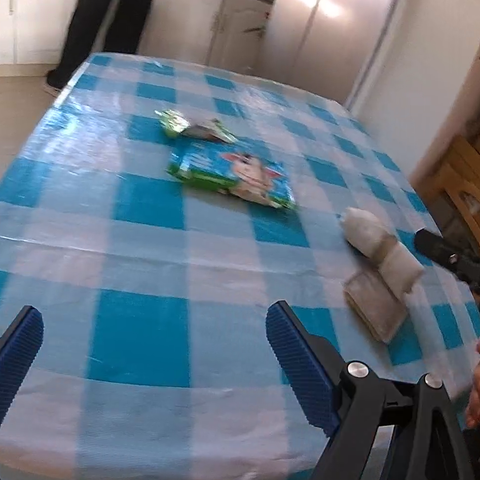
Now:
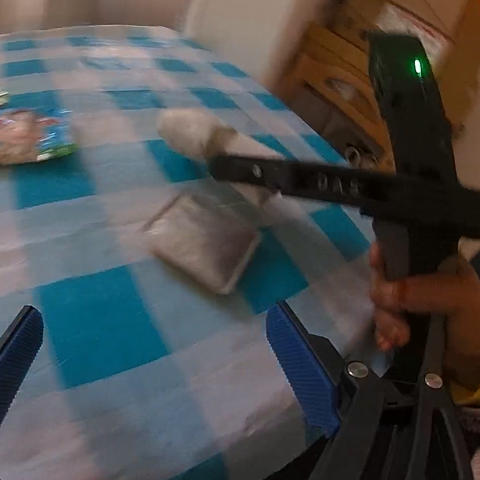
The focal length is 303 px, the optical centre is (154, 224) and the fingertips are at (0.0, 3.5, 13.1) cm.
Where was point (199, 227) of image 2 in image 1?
[376, 293]
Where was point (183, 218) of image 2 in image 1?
[367, 284]
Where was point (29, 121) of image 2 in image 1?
[259, 168]
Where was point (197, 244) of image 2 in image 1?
[374, 305]
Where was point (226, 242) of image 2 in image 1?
[389, 309]
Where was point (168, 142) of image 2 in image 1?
[348, 236]
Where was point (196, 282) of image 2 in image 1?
[370, 331]
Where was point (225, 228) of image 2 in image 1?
[389, 299]
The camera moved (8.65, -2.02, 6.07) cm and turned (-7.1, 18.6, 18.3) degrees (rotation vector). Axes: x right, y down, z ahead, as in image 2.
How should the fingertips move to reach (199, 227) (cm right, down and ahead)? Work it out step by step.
Match in image 1: (376, 293)
Lens distortion: too large to triangulate
Depth ≈ 18.8 cm
Right of the camera = (x − centre x) × depth ÷ focal length = (199 − 154) × 18.8 ÷ 303 = 2.8 cm
Down from the camera = (y − centre y) × depth ÷ focal length = (227 − 224) × 18.8 ÷ 303 = 0.2 cm
Offset = (right, down, depth) − fingertips = (2.8, 0.2, 18.8) − (0.0, 3.5, 13.1) = (2.8, -3.3, 5.7) cm
Would closing now pinch that exact spot? no
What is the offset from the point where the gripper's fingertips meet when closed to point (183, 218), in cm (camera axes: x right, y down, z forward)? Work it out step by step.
Match in image 1: (367, 284)
Lens distortion: too large to triangulate
Depth ≈ 19.2 cm
Right of the camera = (x − centre x) × depth ÷ focal length = (183 − 154) × 19.2 ÷ 303 = 1.8 cm
Down from the camera = (y − centre y) × depth ÷ focal length = (218 − 224) × 19.2 ÷ 303 = -0.4 cm
Offset = (right, down, depth) − fingertips = (1.8, -0.4, 19.2) − (0.0, 3.5, 13.1) = (1.8, -3.9, 6.1) cm
Would closing now pinch that exact spot? no
